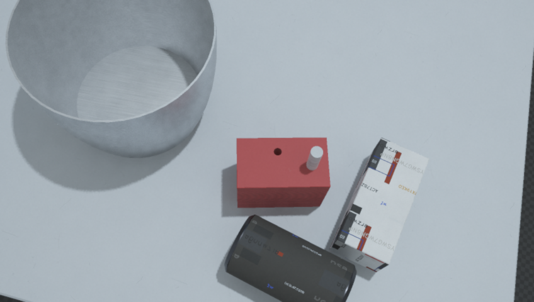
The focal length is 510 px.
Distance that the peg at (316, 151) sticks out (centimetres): 3.6
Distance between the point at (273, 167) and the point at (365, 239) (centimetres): 11.9
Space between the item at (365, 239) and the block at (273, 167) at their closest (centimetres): 2.9
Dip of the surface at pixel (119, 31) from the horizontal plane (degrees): 76
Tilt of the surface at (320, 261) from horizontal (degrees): 27
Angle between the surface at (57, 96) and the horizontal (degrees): 77
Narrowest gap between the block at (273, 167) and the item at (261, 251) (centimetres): 1.8
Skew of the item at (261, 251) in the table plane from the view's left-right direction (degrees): 27
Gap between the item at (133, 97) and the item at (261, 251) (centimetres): 11.4
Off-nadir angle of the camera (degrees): 22
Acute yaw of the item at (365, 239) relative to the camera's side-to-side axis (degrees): 64
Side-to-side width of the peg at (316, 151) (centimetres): 1.2
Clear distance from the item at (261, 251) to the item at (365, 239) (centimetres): 1.1
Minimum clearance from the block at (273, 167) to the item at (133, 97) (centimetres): 4.9
